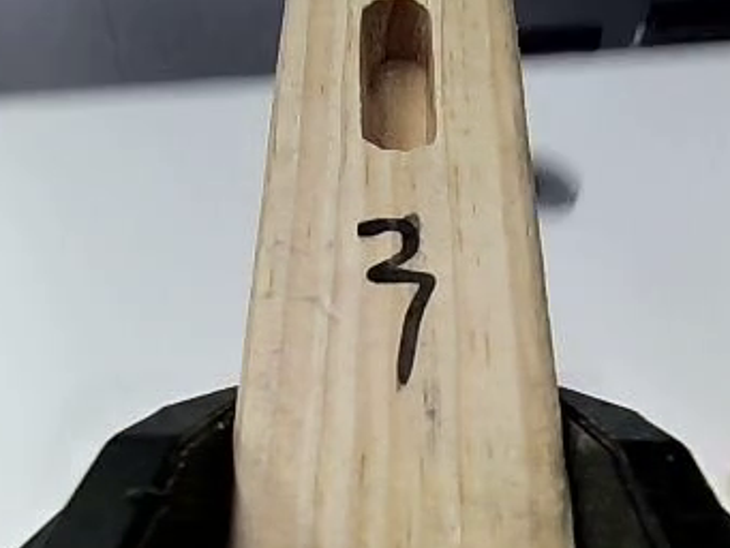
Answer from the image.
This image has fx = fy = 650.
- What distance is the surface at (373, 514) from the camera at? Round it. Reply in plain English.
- Around 3 inches.
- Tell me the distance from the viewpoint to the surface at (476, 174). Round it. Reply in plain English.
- Maybe 4 inches.
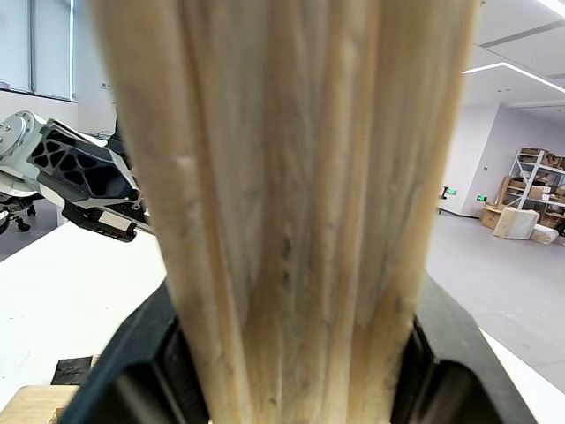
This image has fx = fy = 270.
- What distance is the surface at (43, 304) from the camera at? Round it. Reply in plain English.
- Around 13 inches.
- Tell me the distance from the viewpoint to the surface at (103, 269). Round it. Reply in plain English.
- Maybe 16 inches.
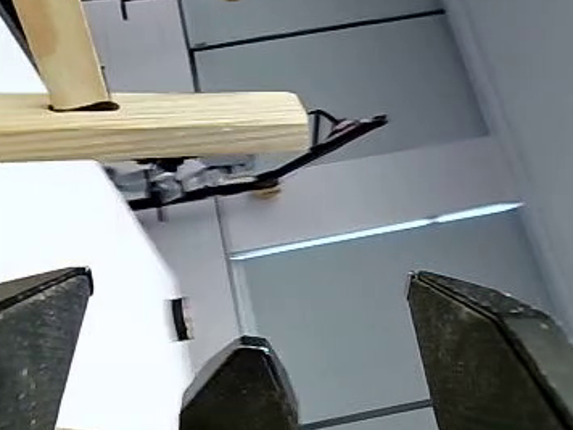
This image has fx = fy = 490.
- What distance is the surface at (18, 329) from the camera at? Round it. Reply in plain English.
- Around 3 inches.
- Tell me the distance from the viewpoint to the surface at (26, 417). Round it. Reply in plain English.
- Maybe 3 inches.
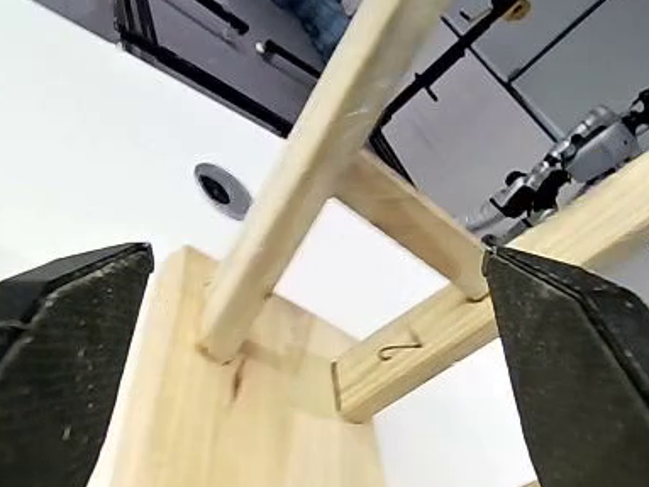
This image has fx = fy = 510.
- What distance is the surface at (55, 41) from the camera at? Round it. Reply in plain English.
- Around 14 inches.
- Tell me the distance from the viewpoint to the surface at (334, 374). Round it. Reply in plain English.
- Maybe 12 inches.
